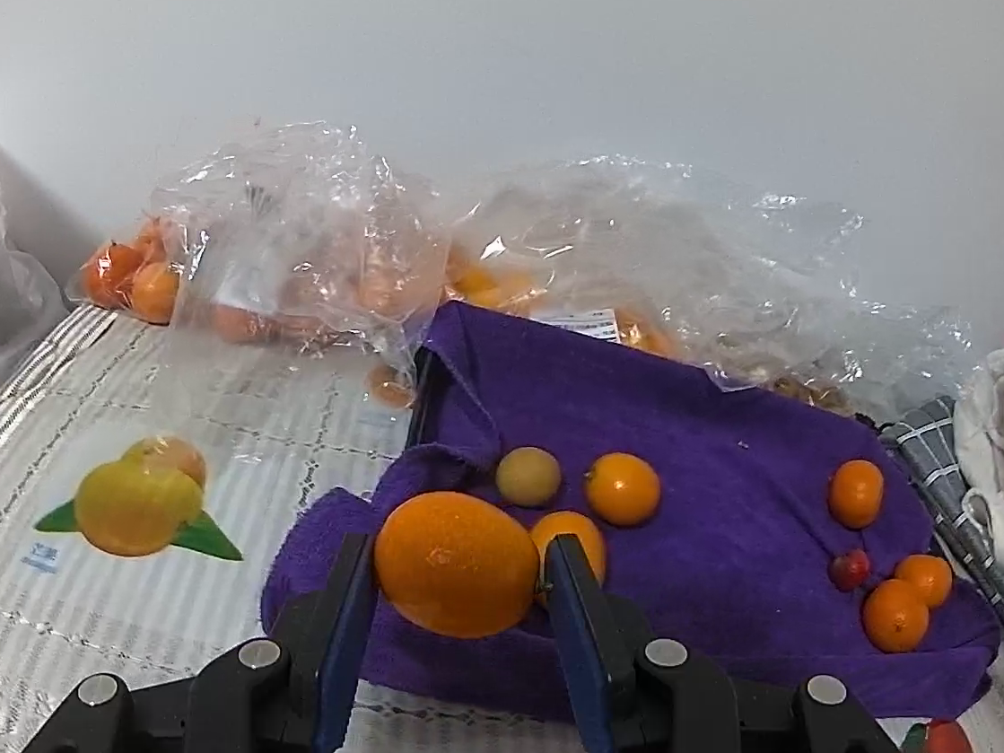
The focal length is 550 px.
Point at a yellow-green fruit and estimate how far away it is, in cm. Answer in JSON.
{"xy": [528, 475], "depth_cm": 22.9}
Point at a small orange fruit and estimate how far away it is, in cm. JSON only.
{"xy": [623, 488], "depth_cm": 23.1}
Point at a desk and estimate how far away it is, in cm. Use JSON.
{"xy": [21, 639], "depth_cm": 13.2}
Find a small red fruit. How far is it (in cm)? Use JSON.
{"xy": [849, 569], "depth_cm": 23.1}
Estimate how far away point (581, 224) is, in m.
0.351
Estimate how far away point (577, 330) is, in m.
0.331
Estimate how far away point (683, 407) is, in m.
0.322
